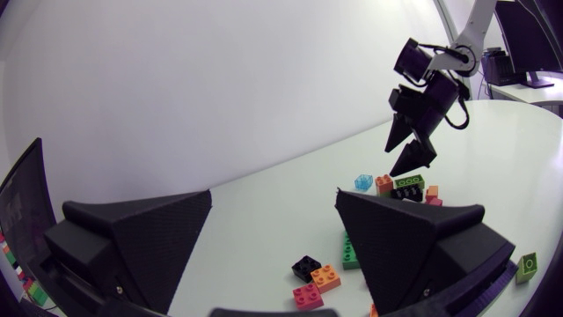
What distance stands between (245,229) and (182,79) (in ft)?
1.982

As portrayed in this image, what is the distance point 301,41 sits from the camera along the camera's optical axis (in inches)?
29.08

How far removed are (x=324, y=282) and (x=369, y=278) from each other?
17.6cm

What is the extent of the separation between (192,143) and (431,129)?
772 millimetres

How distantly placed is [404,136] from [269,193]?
393 millimetres

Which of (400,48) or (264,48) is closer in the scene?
(264,48)

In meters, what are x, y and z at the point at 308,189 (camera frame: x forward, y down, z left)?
(0.515, 0.122, -0.096)

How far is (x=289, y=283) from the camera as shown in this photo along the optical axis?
0.241 meters

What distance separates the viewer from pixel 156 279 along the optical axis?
0.164ft

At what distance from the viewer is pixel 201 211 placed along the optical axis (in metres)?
0.091

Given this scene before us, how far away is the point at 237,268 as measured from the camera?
11.97 inches

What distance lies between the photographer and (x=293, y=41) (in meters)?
0.735

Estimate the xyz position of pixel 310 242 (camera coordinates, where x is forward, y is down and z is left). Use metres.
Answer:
(0.317, 0.174, -0.068)

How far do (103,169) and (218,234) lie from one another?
0.763 meters

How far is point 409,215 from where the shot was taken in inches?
2.08

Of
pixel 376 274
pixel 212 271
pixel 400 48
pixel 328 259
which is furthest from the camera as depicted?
pixel 400 48

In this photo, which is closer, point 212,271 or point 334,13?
point 212,271

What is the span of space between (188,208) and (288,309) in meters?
0.228

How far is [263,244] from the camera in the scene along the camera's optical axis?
0.354m

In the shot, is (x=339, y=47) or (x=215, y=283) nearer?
(x=215, y=283)

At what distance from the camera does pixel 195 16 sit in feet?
2.160

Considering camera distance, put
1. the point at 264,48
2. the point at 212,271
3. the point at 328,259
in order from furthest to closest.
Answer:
the point at 264,48 → the point at 212,271 → the point at 328,259

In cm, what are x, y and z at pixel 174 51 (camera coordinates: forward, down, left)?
(67.7, -37.0, 39.4)
